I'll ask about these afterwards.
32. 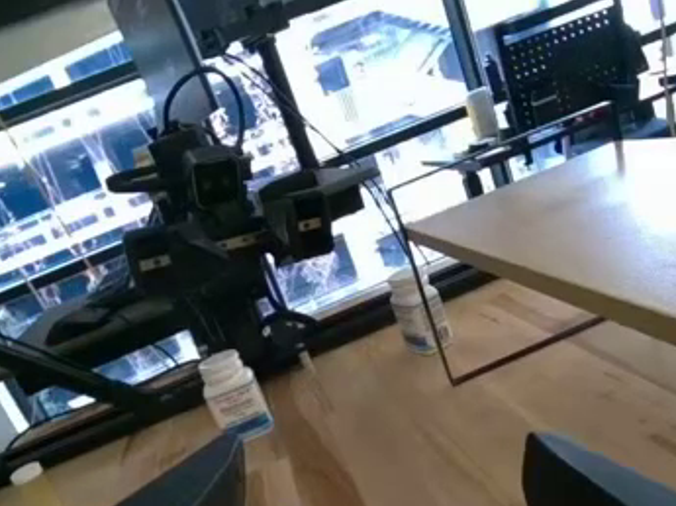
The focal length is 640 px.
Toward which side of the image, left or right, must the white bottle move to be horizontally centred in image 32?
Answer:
right
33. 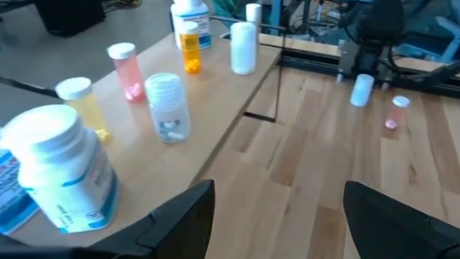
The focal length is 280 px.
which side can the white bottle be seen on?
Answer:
left
